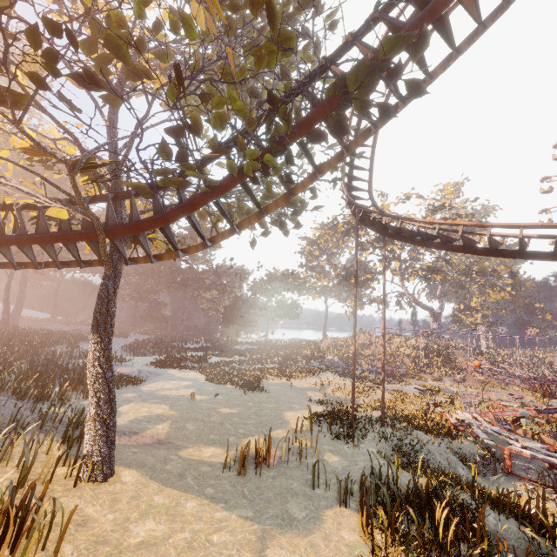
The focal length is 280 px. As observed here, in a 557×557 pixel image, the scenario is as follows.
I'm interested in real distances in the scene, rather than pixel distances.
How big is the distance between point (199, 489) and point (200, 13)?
12181mm

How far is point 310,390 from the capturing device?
2306 cm

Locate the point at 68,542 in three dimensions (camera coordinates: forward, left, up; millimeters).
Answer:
(5449, 4112, -5168)

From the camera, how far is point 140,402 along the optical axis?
16.0 m

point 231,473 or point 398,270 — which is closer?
point 231,473

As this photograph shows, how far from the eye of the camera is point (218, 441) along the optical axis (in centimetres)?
1195

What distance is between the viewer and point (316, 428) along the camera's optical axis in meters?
13.2

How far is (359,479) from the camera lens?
9711 millimetres

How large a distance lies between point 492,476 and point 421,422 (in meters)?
3.94

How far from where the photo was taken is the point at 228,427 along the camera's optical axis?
13.5 m

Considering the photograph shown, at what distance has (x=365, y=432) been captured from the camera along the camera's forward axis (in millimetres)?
13430

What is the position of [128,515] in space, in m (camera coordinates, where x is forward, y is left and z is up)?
(6.58, 3.55, -5.60)

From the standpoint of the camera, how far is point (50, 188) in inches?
1820

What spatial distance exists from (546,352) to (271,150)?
3170 inches

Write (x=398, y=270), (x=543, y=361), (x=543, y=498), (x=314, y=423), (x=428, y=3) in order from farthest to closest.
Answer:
(x=543, y=361) → (x=398, y=270) → (x=314, y=423) → (x=543, y=498) → (x=428, y=3)

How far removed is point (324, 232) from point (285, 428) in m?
63.6

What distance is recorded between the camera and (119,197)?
877 centimetres

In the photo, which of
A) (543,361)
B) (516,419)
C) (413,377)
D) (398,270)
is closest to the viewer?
(516,419)

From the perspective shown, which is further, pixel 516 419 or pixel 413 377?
pixel 413 377

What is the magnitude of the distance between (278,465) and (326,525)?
3.32 meters

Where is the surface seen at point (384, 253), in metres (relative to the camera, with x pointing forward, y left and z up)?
(16.30, -6.19, 1.45)

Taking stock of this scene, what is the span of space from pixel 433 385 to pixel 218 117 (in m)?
33.9
